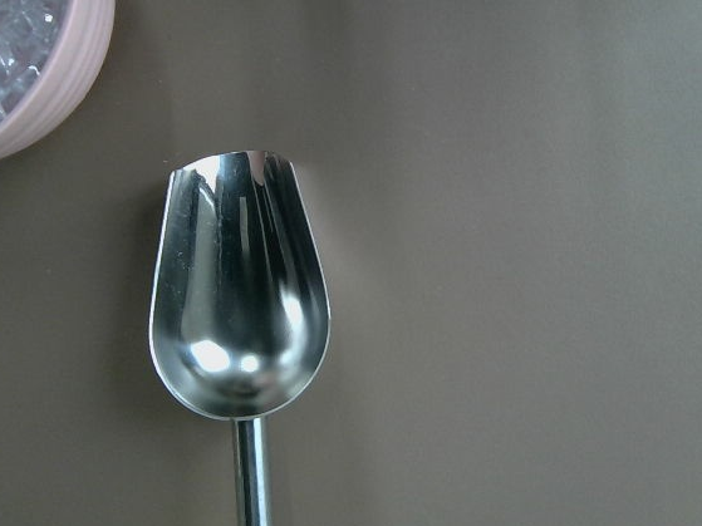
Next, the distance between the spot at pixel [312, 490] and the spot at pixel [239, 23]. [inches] 10.9 in
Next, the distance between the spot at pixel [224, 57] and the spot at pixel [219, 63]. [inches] 0.2 in
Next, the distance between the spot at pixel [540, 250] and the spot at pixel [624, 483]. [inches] 5.5 in
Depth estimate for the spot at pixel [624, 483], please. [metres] 0.332 m
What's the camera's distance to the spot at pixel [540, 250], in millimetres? 328 mm
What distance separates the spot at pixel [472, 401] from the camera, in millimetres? 336 mm
